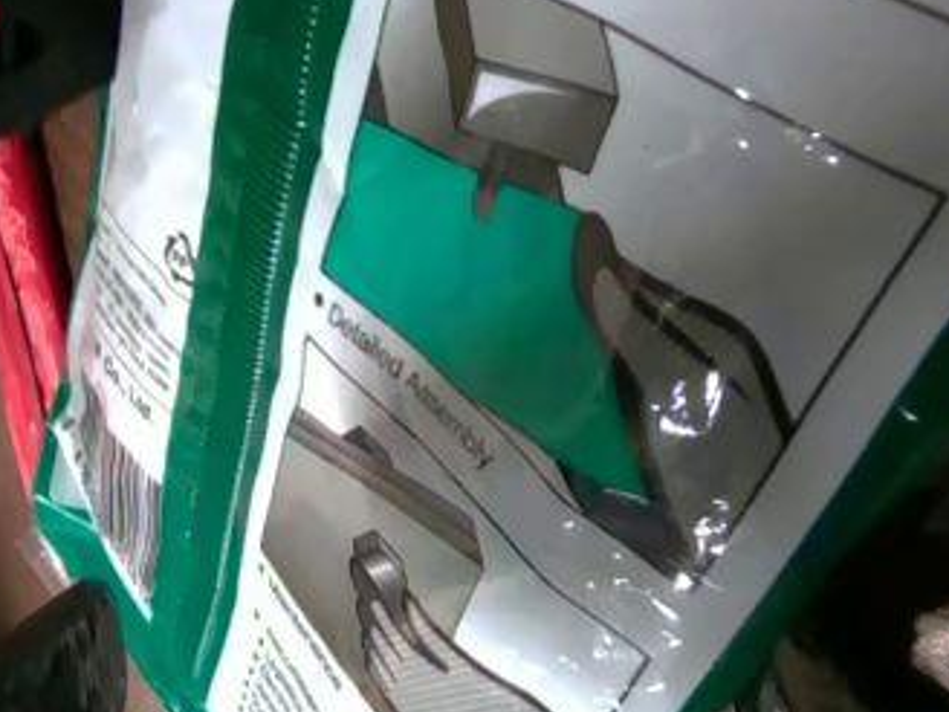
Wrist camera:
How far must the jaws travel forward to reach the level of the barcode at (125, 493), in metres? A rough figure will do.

0.06 metres

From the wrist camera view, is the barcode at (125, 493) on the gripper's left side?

yes

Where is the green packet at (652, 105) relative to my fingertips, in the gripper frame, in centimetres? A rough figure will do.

right by 2 centimetres, up by 5 centimetres, forward by 1 centimetre

